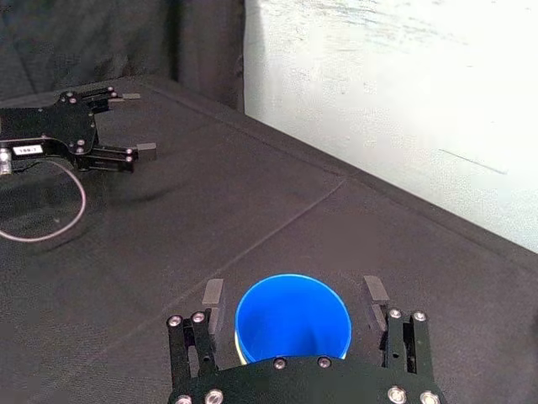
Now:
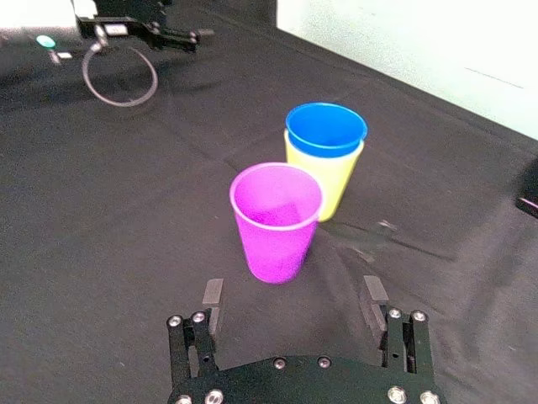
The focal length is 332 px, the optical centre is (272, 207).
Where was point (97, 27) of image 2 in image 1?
[2, 151]
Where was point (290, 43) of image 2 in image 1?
[255, 133]
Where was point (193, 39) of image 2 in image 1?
[129, 158]
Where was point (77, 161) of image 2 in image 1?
out of view
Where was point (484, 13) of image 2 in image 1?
[456, 100]
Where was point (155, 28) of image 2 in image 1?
[79, 147]
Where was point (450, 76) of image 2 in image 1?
[428, 157]
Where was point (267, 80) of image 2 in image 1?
[227, 184]
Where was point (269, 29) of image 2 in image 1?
[234, 116]
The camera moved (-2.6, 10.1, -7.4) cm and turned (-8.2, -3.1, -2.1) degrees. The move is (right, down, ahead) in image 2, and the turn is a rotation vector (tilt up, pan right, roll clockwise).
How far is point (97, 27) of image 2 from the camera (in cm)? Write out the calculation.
In image 1: (2, 151)
Lens distortion: small
Corrected for the turn = (2, 151) rotated by (8.2, 3.1, 2.1) degrees = (25, 94)
Parallax in x = 25 − 97 = -72 px
Pixels from centre = 25 − 272 = -247 px
Depth = (focal length × move right − pixels from centre × move ahead) / parallax = (332 × (-2.6) − (-247) × (-7.4)) / (-72) = (-863.2 − 1827.8) / (-72) = -2691 / (-72) = 37.4 cm
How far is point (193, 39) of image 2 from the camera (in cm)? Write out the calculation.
In image 1: (129, 158)
Lens distortion: small
Corrected for the turn = (129, 158) rotated by (8.2, 3.1, 2.1) degrees = (148, 105)
Parallax in y = 105 − 39 = 66 px
Pixels from centre = 105 − 207 = -102 px
Depth = (focal length × move down − pixels from centre × move ahead) / parallax = (332 × 10.1 − (-102) × (-7.4)) / 66 = (3353.2 − 754.8) / 66 = 2598.4 / 66 = 39.4 cm
